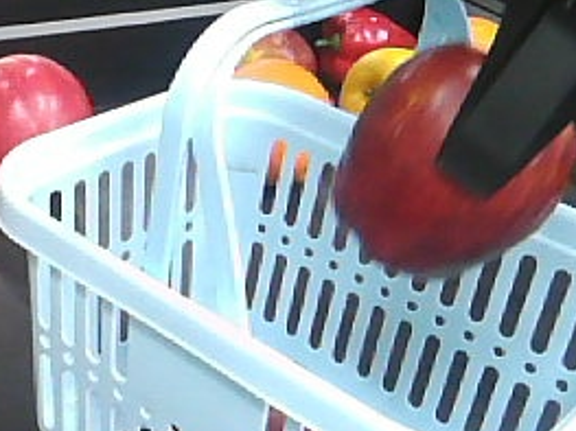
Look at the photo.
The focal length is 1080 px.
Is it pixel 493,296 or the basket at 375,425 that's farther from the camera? Pixel 493,296
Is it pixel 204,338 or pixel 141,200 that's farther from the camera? Pixel 141,200
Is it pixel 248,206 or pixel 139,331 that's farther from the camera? Pixel 248,206
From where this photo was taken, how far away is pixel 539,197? 39.9 centimeters
